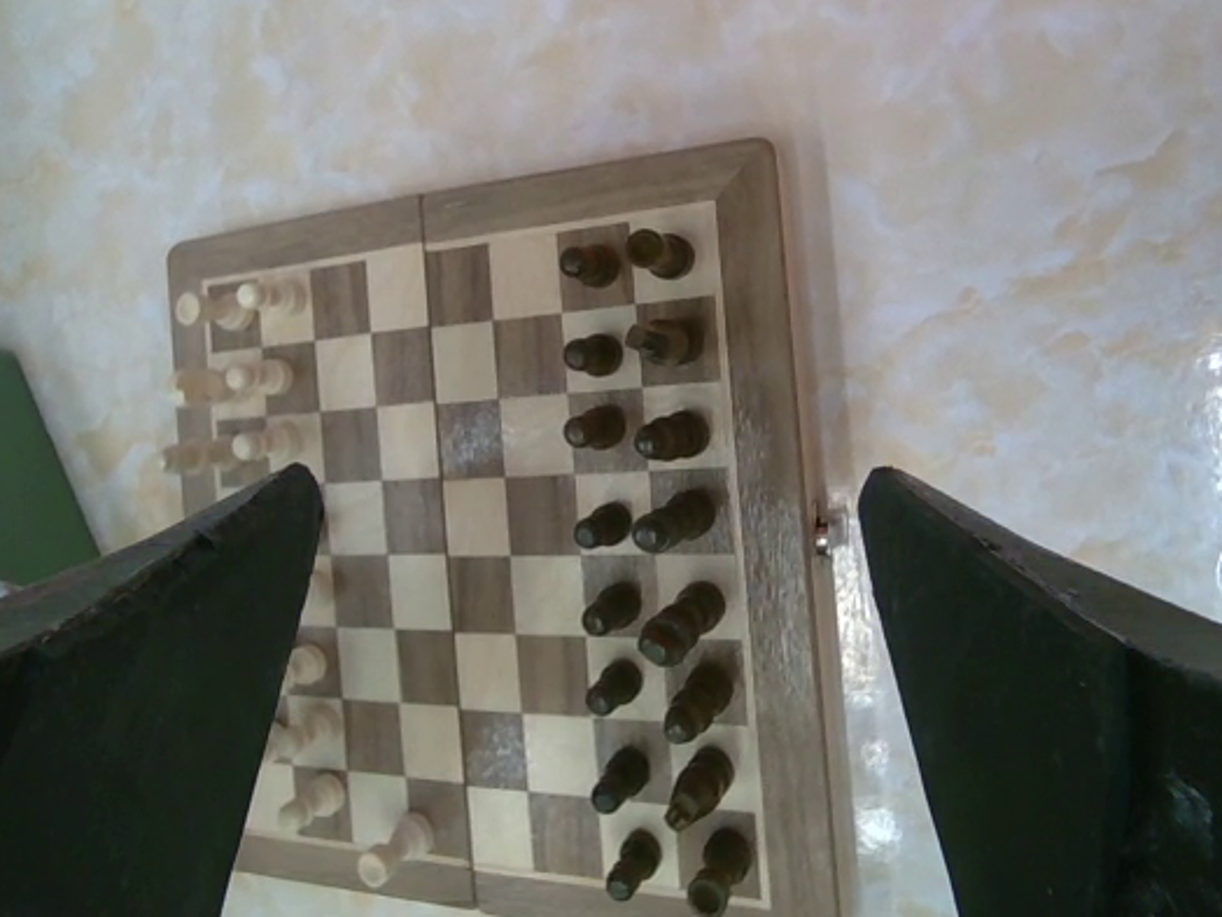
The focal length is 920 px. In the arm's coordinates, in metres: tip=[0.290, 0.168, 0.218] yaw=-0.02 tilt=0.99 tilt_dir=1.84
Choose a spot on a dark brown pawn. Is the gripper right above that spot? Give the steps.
Dark brown pawn: pixel (626, 773)
Spot straight below the gripper: (805, 454)
Gap right in the picture ≈ -0.064 m
Gap up in the picture ≈ -0.116 m
Picture right, in the arm's axes = (cos(yaw), sin(yaw)) = (cos(-0.02), sin(-0.02)) = (1.000, -0.020)
Picture up, in the arm's axes = (-sin(yaw), cos(yaw)) = (0.020, 1.000)
Move = gap right × picture right + gap up × picture up = -0.064 × (1.000, -0.020) + (-0.116) × (0.020, 1.000) = (-0.066, -0.115) m
Target = tip + move = (0.290, 0.168) + (-0.066, -0.115) = (0.224, 0.053) m
Length of the move = √((-0.066)² + (-0.115)²) = 0.133 m
Lined up (within 0.02 m)? 0.133 ≥ 0.02, so no
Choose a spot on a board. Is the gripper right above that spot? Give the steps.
Board: pixel (434, 393)
Spot straight below the gripper: (805, 454)
Gap right in the picture ≈ -0.147 m
Gap up in the picture ≈ 0.022 m
Picture right, in the arm's axes = (cos(yaw), sin(yaw)) = (cos(-0.02), sin(-0.02)) = (1.000, -0.020)
Picture up, in the arm's axes = (-sin(yaw), cos(yaw)) = (0.020, 1.000)
Move = gap right × picture right + gap up × picture up = -0.147 × (1.000, -0.020) + 0.022 × (0.020, 1.000) = (-0.147, 0.025) m
Target = tip + move = (0.290, 0.168) + (-0.147, 0.025) = (0.143, 0.193) m
Length of the move = √((-0.147)² + 0.025²) = 0.149 m
Lined up (within 0.02 m)? 0.149 ≥ 0.02, so no
